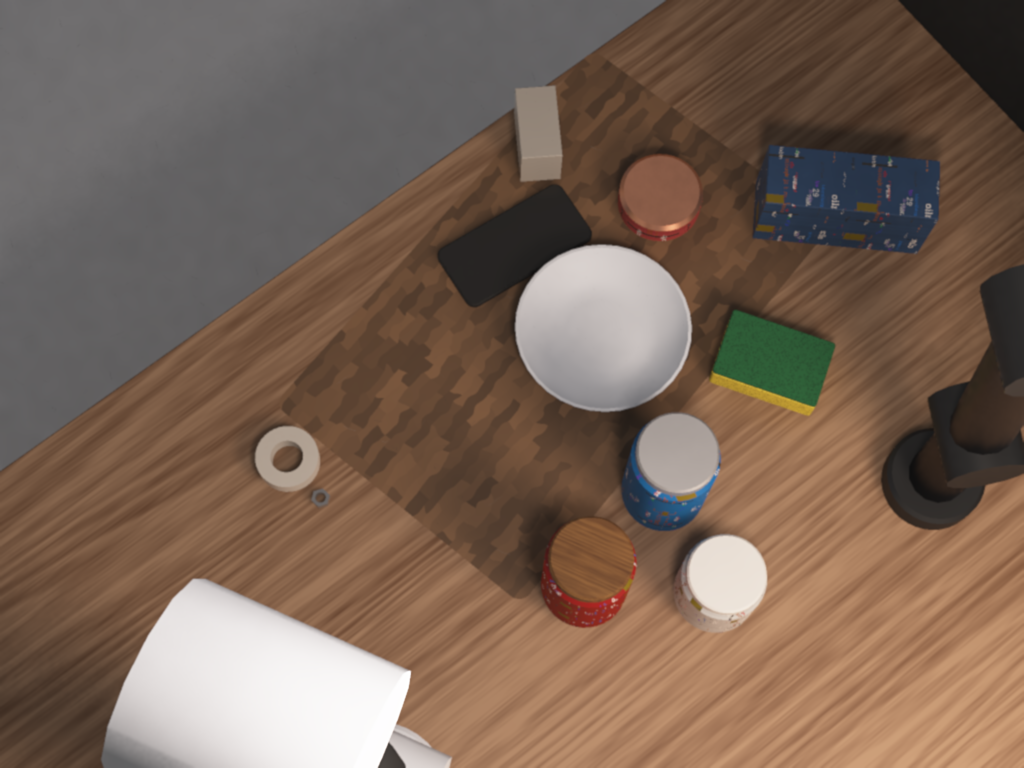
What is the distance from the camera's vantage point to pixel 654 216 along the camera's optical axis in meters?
1.751

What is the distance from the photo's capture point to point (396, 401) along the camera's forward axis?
67.99 inches

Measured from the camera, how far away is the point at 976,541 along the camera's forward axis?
1691mm

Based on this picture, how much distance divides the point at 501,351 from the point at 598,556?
0.940 ft

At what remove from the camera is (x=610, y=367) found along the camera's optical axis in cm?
173.6

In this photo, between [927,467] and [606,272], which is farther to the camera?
[606,272]

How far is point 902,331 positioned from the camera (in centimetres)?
175.5

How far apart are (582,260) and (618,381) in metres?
0.129

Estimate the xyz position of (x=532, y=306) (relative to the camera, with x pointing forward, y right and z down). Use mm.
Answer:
(1738, 21, -78)

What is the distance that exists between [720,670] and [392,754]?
1.608 ft

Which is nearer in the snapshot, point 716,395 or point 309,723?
point 309,723

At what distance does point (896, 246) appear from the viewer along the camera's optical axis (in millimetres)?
1765

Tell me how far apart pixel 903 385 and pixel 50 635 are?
869 mm

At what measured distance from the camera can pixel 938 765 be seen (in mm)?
1627

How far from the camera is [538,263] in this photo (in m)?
1.763

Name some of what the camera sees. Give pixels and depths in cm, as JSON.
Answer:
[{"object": "jar", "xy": [670, 471], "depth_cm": 155.2}, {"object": "block", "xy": [538, 133], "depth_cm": 175.2}]

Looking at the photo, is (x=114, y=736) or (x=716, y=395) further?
(x=716, y=395)

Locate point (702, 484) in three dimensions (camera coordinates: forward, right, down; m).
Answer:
(1.550, 0.170, 0.090)
